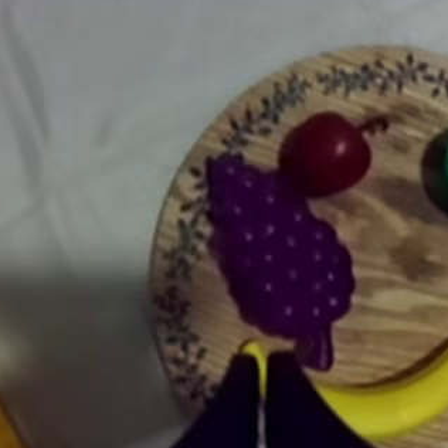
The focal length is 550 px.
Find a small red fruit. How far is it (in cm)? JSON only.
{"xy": [325, 148], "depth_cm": 31.9}
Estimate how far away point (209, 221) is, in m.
0.350
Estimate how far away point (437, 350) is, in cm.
35.1
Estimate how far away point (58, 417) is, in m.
0.343
